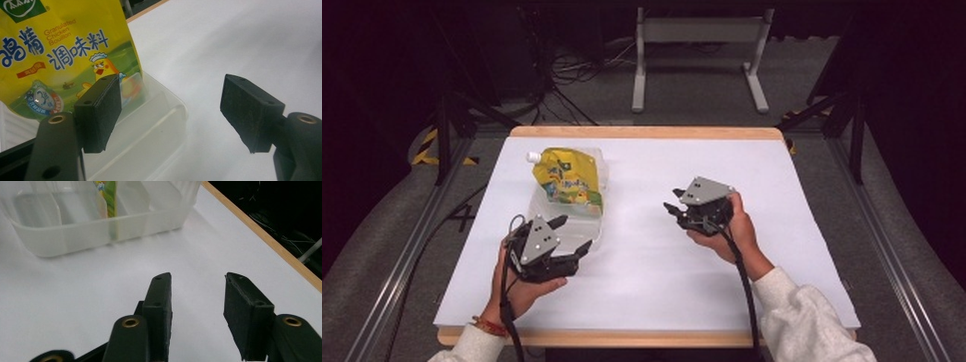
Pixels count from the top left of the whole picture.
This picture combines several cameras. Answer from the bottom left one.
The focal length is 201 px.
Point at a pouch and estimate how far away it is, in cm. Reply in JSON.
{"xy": [105, 187], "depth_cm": 21.4}
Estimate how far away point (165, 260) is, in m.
0.276
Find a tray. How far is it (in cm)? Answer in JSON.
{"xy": [100, 234], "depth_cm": 23.2}
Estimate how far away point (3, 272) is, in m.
0.200
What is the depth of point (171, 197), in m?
0.291
